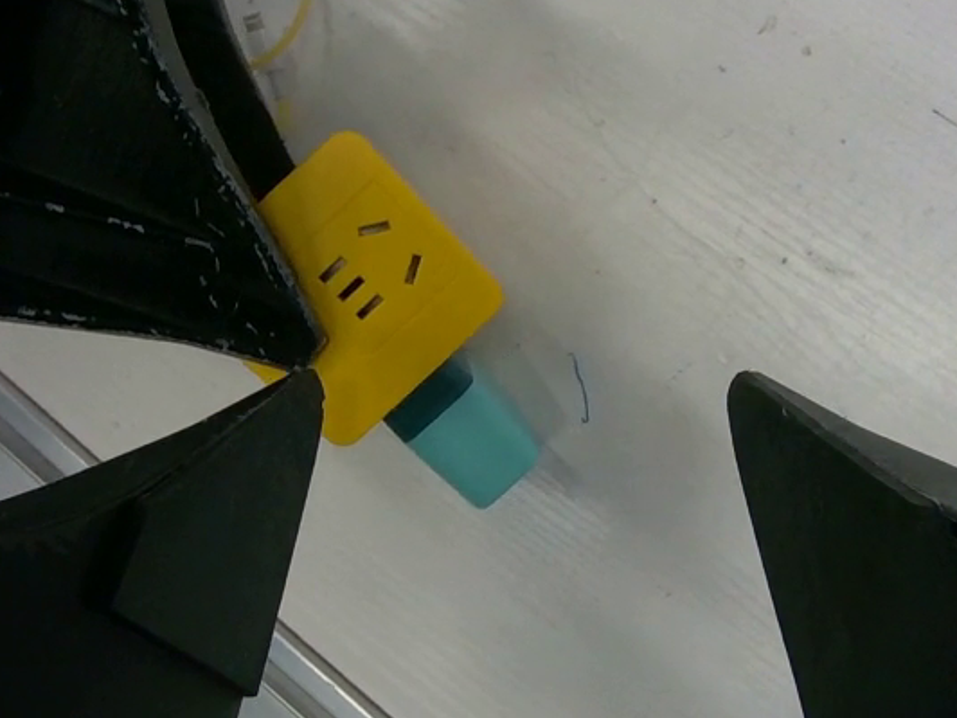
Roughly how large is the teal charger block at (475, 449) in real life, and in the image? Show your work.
True size ≈ 2.7 cm
Edges: (447, 480), (513, 409)
Apparent size = √((513 − 447)² + (480 − 409)²) = 97 px
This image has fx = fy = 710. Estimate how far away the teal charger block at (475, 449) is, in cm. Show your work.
Distance = focal length × true size / apparent size = 710 × 2.7 / 97 = 19.8 cm
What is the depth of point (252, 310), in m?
0.159
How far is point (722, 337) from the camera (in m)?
0.231
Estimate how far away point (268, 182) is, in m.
0.214
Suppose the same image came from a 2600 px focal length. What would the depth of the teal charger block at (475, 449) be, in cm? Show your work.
Distance = focal length × true size / apparent size = 2600 × 2.7 / 97 = 72.4 cm
